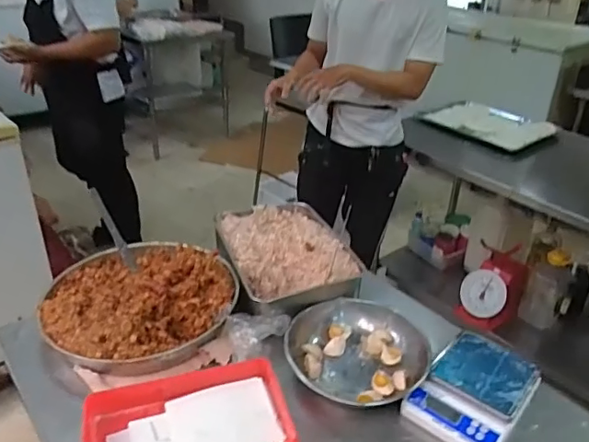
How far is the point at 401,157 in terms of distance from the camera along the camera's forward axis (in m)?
1.927

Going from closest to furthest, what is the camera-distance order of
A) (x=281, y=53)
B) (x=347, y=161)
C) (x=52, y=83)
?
(x=347, y=161) < (x=52, y=83) < (x=281, y=53)

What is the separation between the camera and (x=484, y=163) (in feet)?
7.013

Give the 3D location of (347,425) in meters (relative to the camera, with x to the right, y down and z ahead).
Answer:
(0.084, 0.324, 0.828)

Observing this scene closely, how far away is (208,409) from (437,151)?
1781mm

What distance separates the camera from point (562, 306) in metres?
2.109

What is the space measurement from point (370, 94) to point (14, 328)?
1.266 metres

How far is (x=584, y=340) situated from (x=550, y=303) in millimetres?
262

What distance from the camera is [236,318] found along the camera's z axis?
0.930 m

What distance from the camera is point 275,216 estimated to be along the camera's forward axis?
1.277 metres

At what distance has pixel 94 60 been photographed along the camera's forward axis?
2.243m

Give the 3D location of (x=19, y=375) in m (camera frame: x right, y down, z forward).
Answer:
(-0.489, 0.275, 0.951)

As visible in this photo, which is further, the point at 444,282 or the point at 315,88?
the point at 444,282

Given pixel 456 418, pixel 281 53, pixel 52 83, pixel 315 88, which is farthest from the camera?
pixel 281 53

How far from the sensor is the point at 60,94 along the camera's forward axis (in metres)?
2.321

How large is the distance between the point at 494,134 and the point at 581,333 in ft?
2.993

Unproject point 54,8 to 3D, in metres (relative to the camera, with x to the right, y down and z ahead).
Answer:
(-0.953, -0.844, 2.119)

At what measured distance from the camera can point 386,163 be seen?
1.918 metres

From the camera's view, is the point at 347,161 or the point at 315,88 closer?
the point at 315,88

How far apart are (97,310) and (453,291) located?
177.8 cm

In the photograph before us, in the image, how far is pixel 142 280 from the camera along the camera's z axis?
3.434 ft

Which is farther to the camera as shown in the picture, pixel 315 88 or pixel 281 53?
pixel 281 53

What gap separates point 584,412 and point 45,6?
2.349 meters
